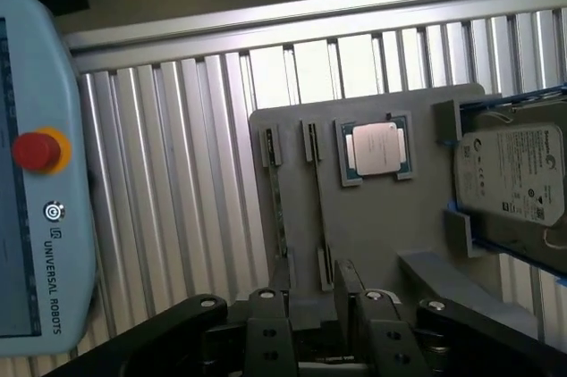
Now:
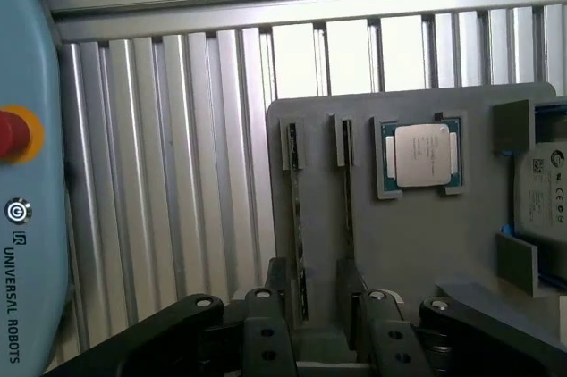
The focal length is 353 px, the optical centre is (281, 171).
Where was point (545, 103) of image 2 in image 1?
[469, 101]
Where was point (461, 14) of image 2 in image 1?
[403, 31]
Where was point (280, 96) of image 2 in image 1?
[259, 107]
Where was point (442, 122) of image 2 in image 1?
[390, 121]
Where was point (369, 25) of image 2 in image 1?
[329, 43]
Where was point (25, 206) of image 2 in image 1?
[59, 207]
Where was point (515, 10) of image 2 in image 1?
[447, 25]
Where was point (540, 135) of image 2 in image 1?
[467, 127]
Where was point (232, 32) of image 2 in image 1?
[217, 57]
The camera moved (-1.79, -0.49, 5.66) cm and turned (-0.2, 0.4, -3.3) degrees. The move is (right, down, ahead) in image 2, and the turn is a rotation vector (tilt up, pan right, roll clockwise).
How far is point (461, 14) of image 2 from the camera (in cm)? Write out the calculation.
Same point in image 1: (403, 31)
Lens distortion: small
With the camera's turn undone = (403, 31) rotated by (0.2, -0.4, 3.3) degrees = (408, 37)
Disparity in x = 408 - 461 = -53 px
Pixels from centre = 408 - 281 = 127 px
Depth = (focal length * move right - pixels from centre * move ahead) / disparity = (353 * (-1.79) - 127 * 5.66) / (-53) = (-631.87 - 718.82) / (-53) = -1350.69 / (-53) = 25.5 cm
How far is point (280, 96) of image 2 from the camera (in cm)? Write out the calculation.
Same point in image 1: (259, 107)
Lens distortion: small
With the camera's turn undone = (259, 107) rotated by (0.2, -0.4, 3.3) degrees = (260, 104)
Disparity in x = 260 - 280 = -20 px
Pixels from centre = 260 - 281 = -21 px
Depth = (focal length * move right - pixels from centre * move ahead) / disparity = (353 * (-1.79) - (-21) * 5.66) / (-20) = (-631.87 - (-118.86)) / (-20) = -513.01 / (-20) = 25.7 cm
